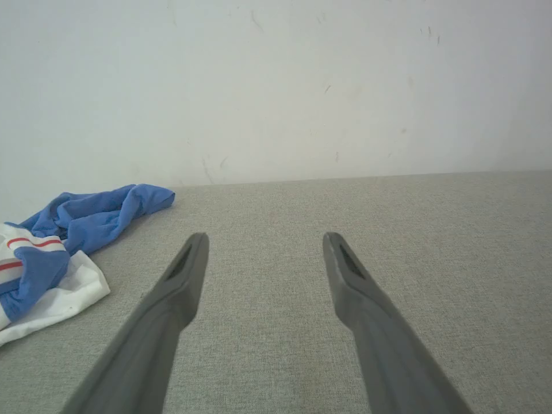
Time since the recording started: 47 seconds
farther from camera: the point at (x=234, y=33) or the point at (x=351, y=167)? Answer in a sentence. Between the point at (x=234, y=33) and the point at (x=351, y=167), the one lying at greater depth is the point at (x=351, y=167).
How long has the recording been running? The recording has been running for 47 seconds.
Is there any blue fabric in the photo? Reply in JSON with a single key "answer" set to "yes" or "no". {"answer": "yes"}
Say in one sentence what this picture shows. Two grey gripper fingers point over a mostly empty grey-beige surface, with crumpled blue and white fabric on the left and a pale wall behind.
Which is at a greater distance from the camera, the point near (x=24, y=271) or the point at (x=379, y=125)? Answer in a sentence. Of the point near (x=24, y=271) and the point at (x=379, y=125), the one farther from the camera is the point at (x=379, y=125).
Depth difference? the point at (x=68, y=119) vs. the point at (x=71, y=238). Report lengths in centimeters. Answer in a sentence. The range offset of the point at (x=68, y=119) beyond the point at (x=71, y=238) is 21.5 cm.
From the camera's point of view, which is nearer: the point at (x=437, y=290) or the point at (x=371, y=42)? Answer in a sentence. Of the point at (x=437, y=290) and the point at (x=371, y=42), the camera is closer to the point at (x=437, y=290).
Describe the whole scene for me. A plain grey-beige surface stretches back to a pale wall with a few scuff marks. A crumpled blue and white cloth item with red stripes lies on the left. Two dark grey gripper fingers reach in from the bottom of the view.
